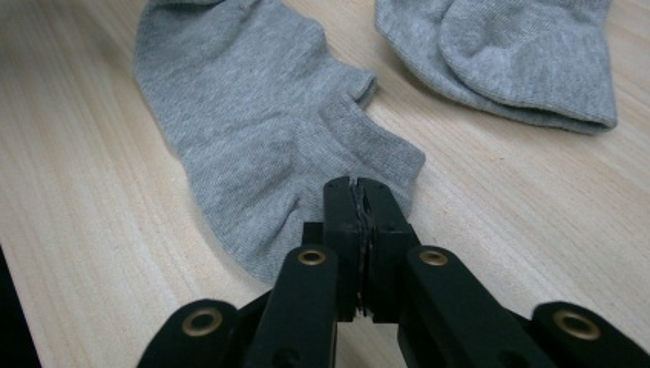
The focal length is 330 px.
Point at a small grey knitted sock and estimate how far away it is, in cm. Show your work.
Position in the image: (525, 46)
Opposite edges: (449, 64), (609, 64)
Size in pixels = 609 - 449 = 160 px
True size ~ 5.8 cm
Distance from the camera = focal length * true size / size in pixels = 330 * 5.8 / 160 = 12.0 cm
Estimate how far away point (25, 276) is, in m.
0.116
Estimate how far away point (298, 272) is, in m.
0.063
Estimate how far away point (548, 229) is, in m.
0.111
